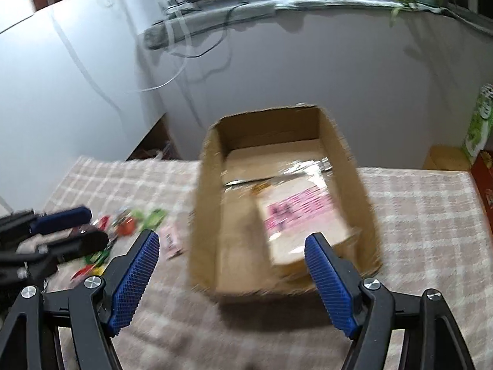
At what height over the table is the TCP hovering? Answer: 124 mm
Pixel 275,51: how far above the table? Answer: 48 mm
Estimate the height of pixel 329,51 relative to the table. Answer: 44 mm
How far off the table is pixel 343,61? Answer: 18 mm
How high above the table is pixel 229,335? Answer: 0 mm
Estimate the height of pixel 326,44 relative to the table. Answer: 64 mm
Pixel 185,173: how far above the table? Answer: 0 mm
